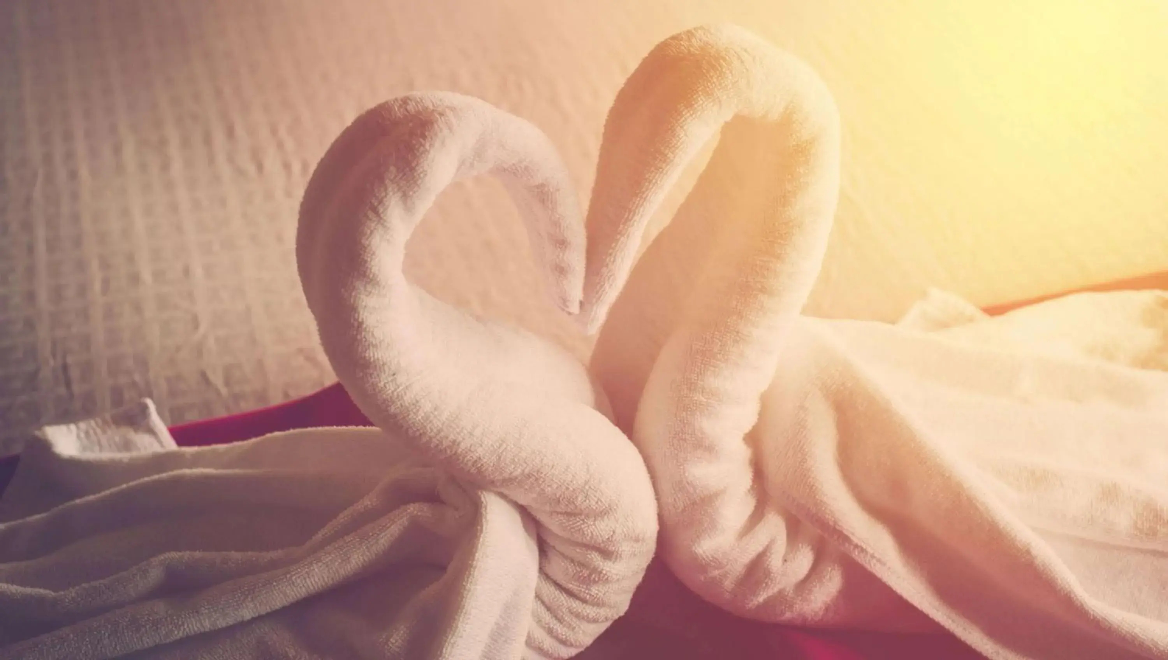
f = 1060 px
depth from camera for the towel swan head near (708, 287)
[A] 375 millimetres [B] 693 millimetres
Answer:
[B]
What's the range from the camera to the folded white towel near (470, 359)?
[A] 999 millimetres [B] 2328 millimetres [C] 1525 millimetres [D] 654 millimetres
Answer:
[D]
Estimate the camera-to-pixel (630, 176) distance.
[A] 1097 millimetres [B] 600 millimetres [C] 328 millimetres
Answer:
[B]
